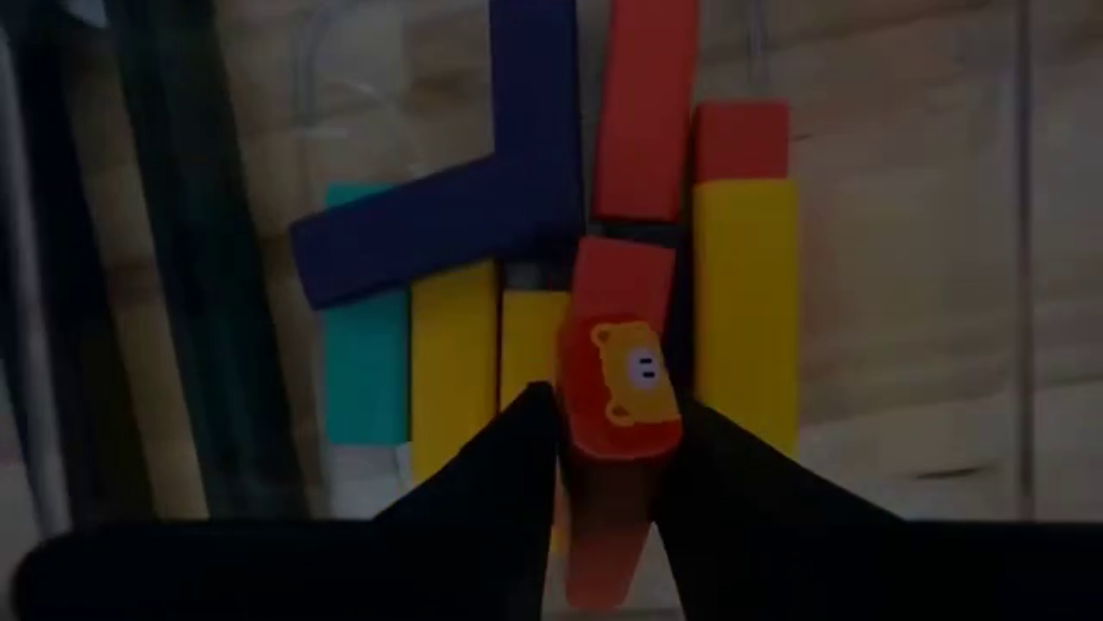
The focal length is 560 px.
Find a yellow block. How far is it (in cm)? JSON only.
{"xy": [745, 209], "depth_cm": 13.8}
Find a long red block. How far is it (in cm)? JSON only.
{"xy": [652, 28], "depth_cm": 15.0}
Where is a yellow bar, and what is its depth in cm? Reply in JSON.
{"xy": [535, 309], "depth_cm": 15.0}
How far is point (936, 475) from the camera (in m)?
0.171
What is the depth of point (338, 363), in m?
0.162
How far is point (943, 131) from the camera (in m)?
0.164
